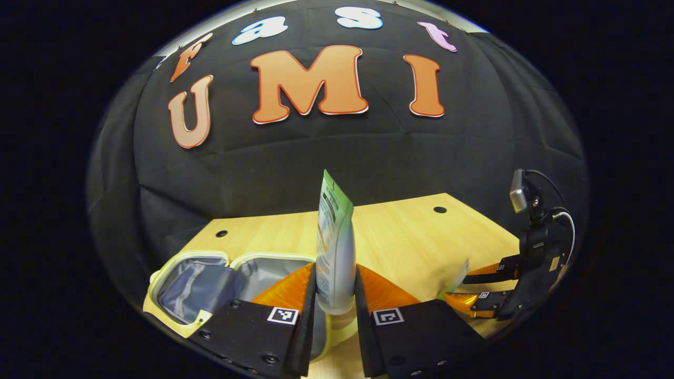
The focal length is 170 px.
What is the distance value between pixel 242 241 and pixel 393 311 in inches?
23.82

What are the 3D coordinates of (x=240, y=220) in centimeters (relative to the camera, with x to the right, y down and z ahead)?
(-44.3, 14.4, 67.9)

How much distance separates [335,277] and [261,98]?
23.41 inches

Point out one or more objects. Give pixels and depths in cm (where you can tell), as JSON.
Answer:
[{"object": "small tube", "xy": [457, 279]}, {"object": "table", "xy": [399, 237], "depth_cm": 47.8}, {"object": "open yellow suitcase", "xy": [181, 268]}]

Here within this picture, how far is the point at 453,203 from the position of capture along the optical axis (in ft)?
2.017

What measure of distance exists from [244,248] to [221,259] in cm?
14.3

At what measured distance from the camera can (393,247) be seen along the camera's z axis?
17.24 inches

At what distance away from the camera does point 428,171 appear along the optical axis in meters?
0.633

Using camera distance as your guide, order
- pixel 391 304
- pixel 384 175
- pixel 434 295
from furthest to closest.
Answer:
pixel 384 175 > pixel 434 295 > pixel 391 304

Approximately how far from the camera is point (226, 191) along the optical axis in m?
0.612

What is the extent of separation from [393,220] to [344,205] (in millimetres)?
519

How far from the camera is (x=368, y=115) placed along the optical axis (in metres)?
0.509

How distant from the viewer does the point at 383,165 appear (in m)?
0.607

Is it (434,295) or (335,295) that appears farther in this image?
(434,295)

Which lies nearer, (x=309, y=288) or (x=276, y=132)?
(x=309, y=288)

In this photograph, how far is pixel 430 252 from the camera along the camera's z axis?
0.386m

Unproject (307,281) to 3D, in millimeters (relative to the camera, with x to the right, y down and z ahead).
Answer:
(-22, 75, 108)

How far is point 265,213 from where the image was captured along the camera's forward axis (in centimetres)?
68.1
